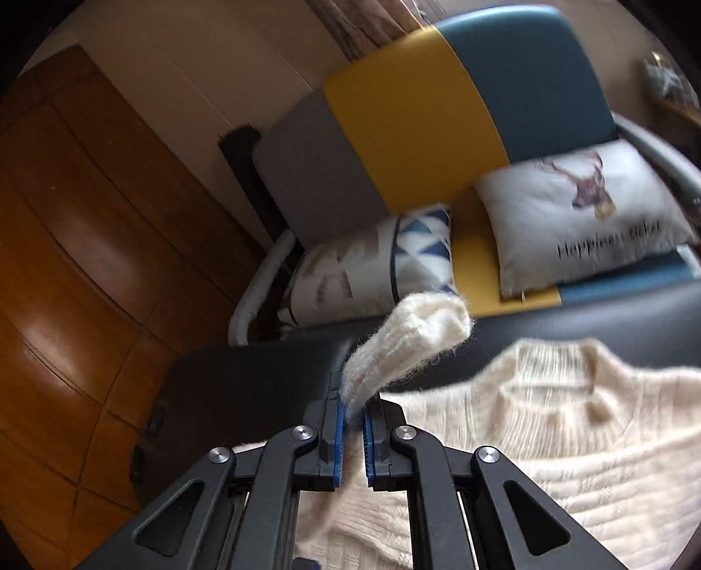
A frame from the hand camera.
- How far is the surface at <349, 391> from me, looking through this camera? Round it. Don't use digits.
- Four inches
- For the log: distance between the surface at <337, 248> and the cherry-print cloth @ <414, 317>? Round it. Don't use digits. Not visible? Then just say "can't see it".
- can't see it
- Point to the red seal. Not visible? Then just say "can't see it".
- can't see it
